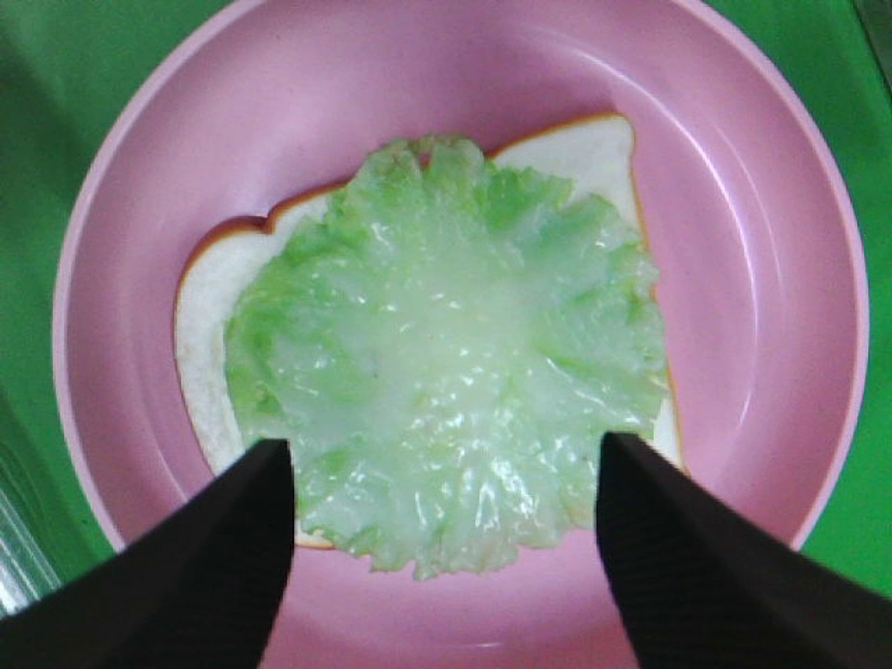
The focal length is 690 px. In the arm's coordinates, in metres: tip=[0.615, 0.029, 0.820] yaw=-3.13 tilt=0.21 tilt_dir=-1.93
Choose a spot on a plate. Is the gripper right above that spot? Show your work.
Plate: pixel (271, 103)
Where the gripper would land: (420, 385)
Gap right in the picture ≈ -0.039 m
Gap up in the picture ≈ 0.072 m
Picture right, in the arm's axes = (cos(yaw), sin(yaw)) = (cos(-3.13), sin(-3.13)) = (-1.000, -0.012)
Picture up, in the arm's axes = (-sin(yaw), cos(yaw)) = (0.012, -1.000)
Move = gap right × picture right + gap up × picture up = -0.039 × (-1.000, -0.012) + 0.072 × (0.012, -1.000) = (0.040, -0.072) m
Goal = tip + move = (0.615, 0.029) + (0.040, -0.072) = (0.655, -0.043) m
Length of the move = √(0.040² + (-0.072)²) = 0.082 m
Lined up (within 0.02 m)? 0.082 ≥ 0.02, so no
